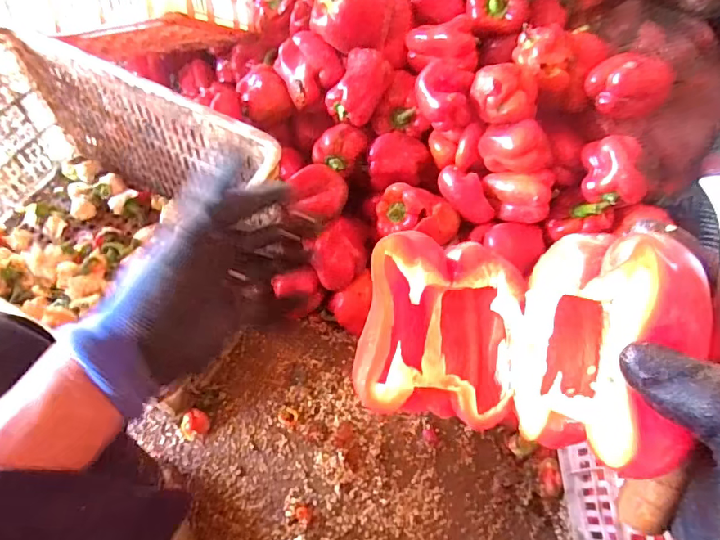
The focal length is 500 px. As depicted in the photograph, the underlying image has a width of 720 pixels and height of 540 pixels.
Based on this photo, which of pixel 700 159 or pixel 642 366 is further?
pixel 700 159

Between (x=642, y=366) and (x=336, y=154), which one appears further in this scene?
(x=336, y=154)

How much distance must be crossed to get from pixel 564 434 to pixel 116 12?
806 mm

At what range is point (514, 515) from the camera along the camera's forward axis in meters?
0.740

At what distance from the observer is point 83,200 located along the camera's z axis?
0.893 meters

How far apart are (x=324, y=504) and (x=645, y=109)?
766mm

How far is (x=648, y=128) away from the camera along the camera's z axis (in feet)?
2.761

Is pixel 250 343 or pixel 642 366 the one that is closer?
pixel 642 366

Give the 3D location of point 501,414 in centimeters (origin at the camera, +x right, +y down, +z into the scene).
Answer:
(7.8, 8.0, 27.9)

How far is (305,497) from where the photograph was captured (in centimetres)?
71.8

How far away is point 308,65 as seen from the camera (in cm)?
75.4

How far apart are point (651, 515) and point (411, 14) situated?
0.788 metres

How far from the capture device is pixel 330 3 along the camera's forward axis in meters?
0.755

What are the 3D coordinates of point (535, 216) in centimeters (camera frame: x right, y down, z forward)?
(25.6, -7.9, 73.6)

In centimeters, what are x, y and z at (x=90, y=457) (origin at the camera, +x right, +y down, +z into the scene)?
(-15.5, 10.8, 28.0)

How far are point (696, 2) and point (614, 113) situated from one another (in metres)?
0.367

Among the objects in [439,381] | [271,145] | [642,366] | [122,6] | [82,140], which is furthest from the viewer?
[82,140]

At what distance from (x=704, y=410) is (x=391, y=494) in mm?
614

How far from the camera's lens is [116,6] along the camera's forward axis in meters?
0.717

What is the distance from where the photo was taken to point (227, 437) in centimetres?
74.6

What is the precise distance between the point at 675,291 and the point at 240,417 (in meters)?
0.672

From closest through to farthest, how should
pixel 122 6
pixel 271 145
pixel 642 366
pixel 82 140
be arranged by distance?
1. pixel 642 366
2. pixel 271 145
3. pixel 122 6
4. pixel 82 140

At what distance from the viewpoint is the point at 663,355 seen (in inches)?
8.06
